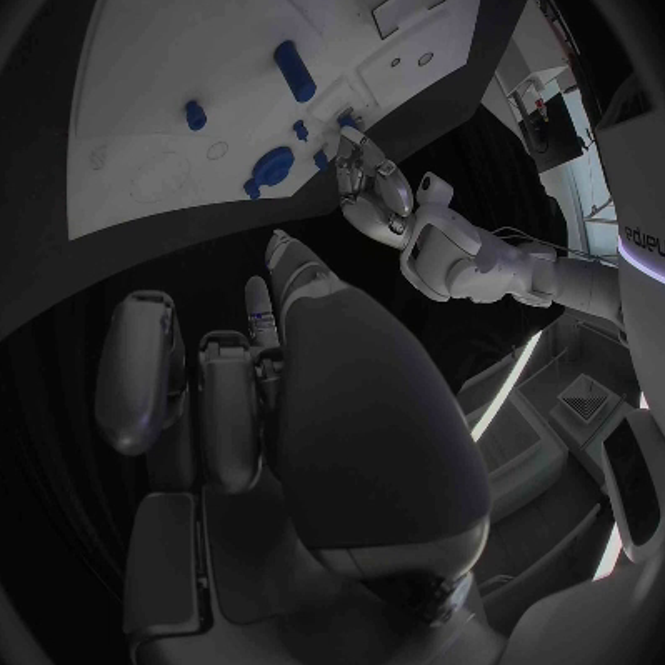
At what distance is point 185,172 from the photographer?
0.175m

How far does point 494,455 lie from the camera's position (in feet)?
5.696

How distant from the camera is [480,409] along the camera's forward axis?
2043 mm

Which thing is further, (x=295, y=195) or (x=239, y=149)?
(x=295, y=195)

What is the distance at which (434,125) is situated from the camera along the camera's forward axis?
17.88 inches

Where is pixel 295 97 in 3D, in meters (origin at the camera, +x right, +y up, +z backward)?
(-0.022, 0.126, -0.116)

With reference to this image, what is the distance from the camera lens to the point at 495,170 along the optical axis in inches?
40.99

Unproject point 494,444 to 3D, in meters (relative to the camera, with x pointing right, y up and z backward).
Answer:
(1.602, -0.883, -1.797)

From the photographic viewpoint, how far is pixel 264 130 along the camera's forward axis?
19.8cm

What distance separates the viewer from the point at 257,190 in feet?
0.927

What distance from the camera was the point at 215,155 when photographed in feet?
0.606

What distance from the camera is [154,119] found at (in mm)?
89

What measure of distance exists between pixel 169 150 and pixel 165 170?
0.078ft

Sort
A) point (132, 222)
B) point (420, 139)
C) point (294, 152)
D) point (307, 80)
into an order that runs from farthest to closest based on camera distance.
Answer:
1. point (420, 139)
2. point (294, 152)
3. point (132, 222)
4. point (307, 80)

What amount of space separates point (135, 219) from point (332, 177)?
42.3cm

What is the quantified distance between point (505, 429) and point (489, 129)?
6.940ft

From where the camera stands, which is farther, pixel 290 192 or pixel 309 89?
pixel 290 192

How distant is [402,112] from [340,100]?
0.198m

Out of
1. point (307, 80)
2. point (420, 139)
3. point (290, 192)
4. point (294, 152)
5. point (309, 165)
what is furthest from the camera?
point (420, 139)

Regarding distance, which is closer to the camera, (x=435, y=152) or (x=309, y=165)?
(x=309, y=165)

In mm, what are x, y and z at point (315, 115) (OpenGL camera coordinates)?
(-16, 202, -212)

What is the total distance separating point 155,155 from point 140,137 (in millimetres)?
27

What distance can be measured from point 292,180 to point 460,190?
1.112 meters
